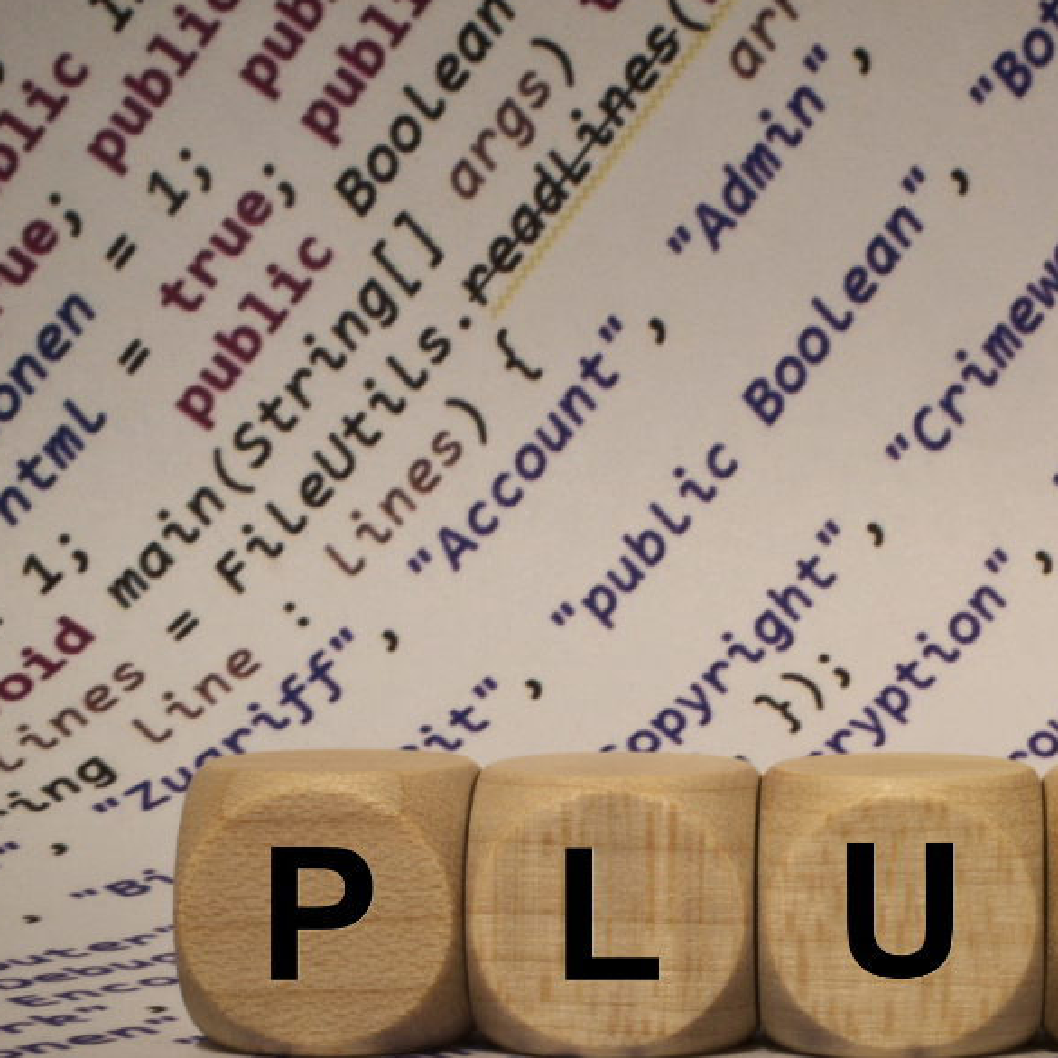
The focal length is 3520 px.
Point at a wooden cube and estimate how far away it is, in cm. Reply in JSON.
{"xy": [331, 872], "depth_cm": 18.5}
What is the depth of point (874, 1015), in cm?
18.5
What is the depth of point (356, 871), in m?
0.18
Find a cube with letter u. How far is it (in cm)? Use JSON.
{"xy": [901, 905], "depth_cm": 18.4}
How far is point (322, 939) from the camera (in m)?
0.18
